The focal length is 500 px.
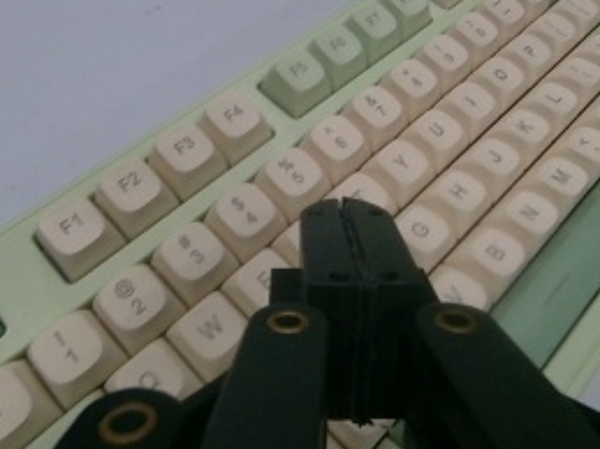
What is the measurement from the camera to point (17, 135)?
0.20 meters

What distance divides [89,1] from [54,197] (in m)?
0.14

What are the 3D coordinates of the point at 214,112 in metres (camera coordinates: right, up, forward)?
(-0.026, 0.035, 0.153)

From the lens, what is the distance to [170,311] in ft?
0.42

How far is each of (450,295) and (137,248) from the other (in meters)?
0.09

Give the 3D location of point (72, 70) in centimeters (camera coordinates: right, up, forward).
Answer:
(-10.0, 6.8, 21.6)

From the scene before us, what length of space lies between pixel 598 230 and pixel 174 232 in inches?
4.84

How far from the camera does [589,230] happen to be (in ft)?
0.49

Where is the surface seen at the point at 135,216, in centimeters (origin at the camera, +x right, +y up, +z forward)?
(-4.6, 0.2, 13.8)

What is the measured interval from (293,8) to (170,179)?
138mm

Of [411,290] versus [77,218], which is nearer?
[411,290]

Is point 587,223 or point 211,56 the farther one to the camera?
point 211,56

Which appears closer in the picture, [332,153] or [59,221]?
[59,221]

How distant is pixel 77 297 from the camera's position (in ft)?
0.43

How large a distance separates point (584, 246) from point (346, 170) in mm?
72

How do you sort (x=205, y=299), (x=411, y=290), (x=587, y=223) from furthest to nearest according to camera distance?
1. (x=587, y=223)
2. (x=205, y=299)
3. (x=411, y=290)

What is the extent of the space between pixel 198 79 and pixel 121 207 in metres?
0.10

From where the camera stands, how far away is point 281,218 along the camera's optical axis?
14.5 cm

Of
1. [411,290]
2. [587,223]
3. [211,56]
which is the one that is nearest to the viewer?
[411,290]

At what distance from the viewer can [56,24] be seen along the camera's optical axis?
0.758ft

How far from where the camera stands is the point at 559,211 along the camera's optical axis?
0.15m

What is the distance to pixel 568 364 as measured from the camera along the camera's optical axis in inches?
5.27

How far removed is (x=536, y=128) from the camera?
0.550 feet
